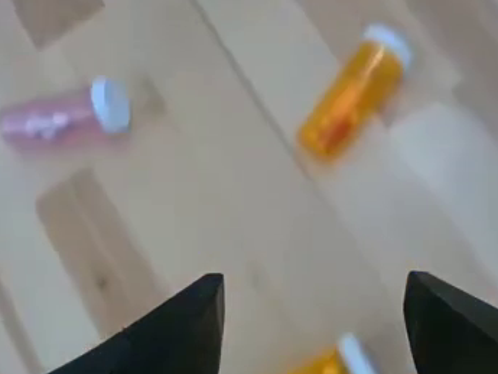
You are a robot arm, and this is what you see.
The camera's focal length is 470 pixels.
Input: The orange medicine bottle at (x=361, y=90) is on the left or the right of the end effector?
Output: Hmm, right.
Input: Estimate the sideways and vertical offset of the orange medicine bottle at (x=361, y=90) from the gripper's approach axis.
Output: Move the gripper 3.1 centimeters right and 3.3 centimeters up.
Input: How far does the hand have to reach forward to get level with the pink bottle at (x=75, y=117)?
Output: 15.4 centimeters forward.
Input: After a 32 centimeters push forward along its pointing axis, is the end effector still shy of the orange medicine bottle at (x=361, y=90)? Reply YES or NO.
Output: NO
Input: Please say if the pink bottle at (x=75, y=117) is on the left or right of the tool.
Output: Left, that's it.
